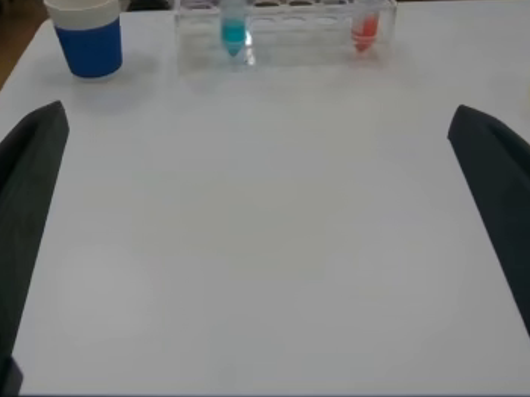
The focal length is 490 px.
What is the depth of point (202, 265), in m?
0.347
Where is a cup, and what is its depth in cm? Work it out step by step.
Pixel: (82, 26)
Edge pixels: (56, 31), (118, 28)
Size in the image = √((118 − 56)² + (31 − 28)²) = 62 px
Physical size ≈ 6.2 cm
Distance = focal length × physical size ÷ size in the image = 490 × 6.2 ÷ 62 = 49.0 cm
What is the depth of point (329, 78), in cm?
53.6
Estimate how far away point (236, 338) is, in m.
0.304
